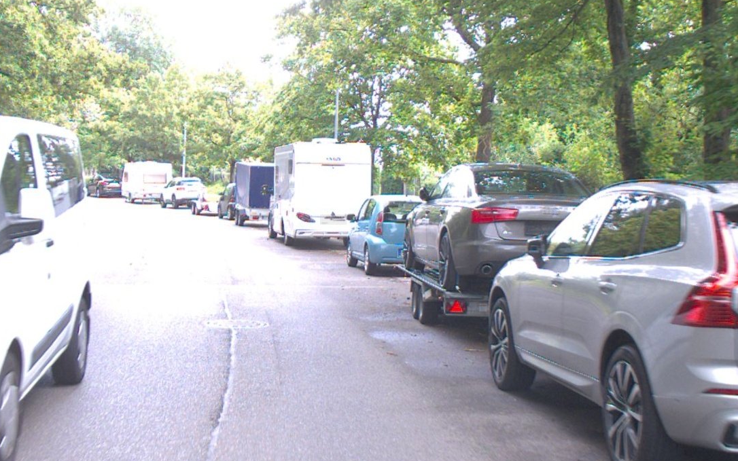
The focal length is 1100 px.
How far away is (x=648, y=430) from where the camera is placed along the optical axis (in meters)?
6.16

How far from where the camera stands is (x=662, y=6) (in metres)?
18.5

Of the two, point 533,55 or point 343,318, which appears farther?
point 533,55

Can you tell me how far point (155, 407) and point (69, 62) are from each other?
1934 centimetres

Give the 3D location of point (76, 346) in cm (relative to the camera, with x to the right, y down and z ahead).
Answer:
(-236, 89, 878)

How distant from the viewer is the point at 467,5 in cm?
1548

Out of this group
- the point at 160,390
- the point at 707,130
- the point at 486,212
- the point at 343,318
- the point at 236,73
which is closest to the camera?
the point at 160,390

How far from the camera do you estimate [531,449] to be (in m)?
6.90

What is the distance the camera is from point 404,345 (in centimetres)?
1142

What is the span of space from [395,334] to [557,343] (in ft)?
16.1

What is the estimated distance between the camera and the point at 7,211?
6.35 m

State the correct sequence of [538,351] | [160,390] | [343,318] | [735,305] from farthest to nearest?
[343,318] > [160,390] > [538,351] > [735,305]

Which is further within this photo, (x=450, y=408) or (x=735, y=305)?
(x=450, y=408)

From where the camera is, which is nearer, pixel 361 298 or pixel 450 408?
pixel 450 408

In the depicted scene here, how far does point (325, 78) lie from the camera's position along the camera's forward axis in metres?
36.1

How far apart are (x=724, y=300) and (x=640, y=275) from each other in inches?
29.2

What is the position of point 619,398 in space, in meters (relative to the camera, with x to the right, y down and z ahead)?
(1.46, 0.93, 6.48)

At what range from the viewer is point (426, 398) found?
8.49m

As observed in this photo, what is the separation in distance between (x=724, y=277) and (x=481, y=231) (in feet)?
19.7

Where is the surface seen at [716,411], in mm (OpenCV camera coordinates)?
(1718, 854, 5529)

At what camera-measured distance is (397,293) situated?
17.5 metres

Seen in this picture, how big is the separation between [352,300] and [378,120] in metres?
27.5

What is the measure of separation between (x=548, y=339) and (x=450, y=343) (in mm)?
3871
